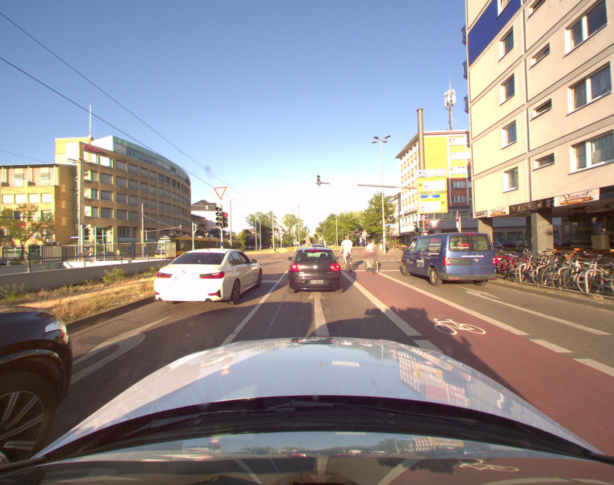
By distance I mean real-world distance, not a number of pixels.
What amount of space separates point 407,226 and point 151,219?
6092 cm

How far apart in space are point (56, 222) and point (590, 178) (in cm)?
7684

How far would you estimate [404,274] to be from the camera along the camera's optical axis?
12.3 meters

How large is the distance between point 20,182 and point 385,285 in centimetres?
7867

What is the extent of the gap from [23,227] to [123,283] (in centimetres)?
6614

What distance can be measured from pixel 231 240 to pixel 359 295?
4935 centimetres

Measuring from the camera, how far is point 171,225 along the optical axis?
69.5 metres

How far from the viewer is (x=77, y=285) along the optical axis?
996 cm

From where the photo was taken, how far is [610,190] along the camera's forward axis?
1038 cm

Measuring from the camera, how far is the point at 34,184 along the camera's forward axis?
5390 cm

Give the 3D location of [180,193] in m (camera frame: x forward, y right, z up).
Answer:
(76.01, -37.45, 14.36)

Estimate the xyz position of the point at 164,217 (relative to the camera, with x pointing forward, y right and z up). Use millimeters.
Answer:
(66798, -37156, 6456)

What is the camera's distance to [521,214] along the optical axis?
17016mm

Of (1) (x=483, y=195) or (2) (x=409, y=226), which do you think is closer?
(1) (x=483, y=195)

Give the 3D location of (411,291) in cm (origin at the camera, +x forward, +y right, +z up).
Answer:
(802, 330, -154)

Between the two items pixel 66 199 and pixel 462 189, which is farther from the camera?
pixel 66 199

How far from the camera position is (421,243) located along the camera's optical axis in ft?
35.3

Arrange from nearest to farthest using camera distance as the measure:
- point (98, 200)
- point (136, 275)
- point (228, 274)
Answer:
1. point (228, 274)
2. point (136, 275)
3. point (98, 200)

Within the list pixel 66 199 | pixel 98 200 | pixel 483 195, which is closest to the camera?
pixel 483 195

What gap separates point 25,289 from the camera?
7936 mm

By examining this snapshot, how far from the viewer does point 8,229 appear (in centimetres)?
4815

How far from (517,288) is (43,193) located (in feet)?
251
